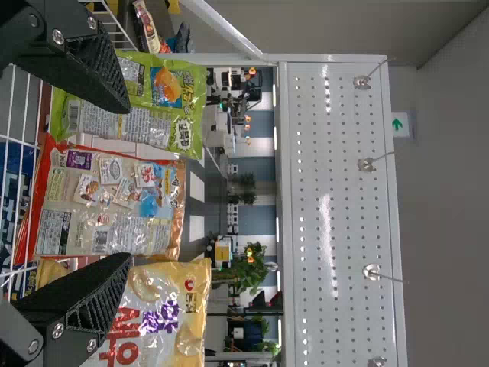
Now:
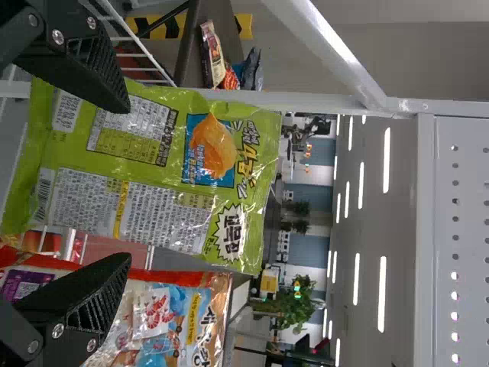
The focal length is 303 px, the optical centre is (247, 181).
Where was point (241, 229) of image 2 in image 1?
[188, 132]
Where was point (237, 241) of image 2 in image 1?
[187, 139]
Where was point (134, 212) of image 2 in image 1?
[128, 122]
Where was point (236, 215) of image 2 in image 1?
[185, 124]
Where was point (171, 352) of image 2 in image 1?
[157, 196]
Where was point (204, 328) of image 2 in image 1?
[173, 187]
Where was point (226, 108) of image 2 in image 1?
[172, 63]
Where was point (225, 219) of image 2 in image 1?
[179, 125]
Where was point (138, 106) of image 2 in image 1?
[121, 63]
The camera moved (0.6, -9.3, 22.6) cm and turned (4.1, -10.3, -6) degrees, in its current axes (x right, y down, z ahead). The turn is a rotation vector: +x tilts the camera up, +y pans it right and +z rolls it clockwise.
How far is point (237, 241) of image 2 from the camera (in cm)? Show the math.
In image 1: (187, 139)
Lens distortion: small
With the camera's turn undone = (187, 139) rotated by (-4.1, 10.3, 6) degrees = (246, 158)
Disparity in y = 158 - 241 = -83 px
Pixels from centre = 158 - 181 = -23 px
Depth = (focal length · move down - pixels from centre · move ahead) / disparity = (303 · (-9.3) - (-23) · 22.6) / (-83) = (-2817.9 - (-519.8)) / (-83) = -2298.1 / (-83) = 27.7 cm
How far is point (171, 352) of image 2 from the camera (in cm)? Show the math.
In image 1: (157, 196)
Lens distortion: small
With the camera's turn undone = (157, 196) rotated by (-4.1, 10.3, 6) degrees = (211, 211)
Disparity in y = 211 - 352 = -141 px
Pixels from centre = 211 - 181 = 30 px
Depth = (focal length · move down - pixels from centre · move ahead) / disparity = (303 · (-9.3) - 30 · 22.6) / (-141) = (-2817.9 - 678) / (-141) = -3495.9 / (-141) = 24.8 cm
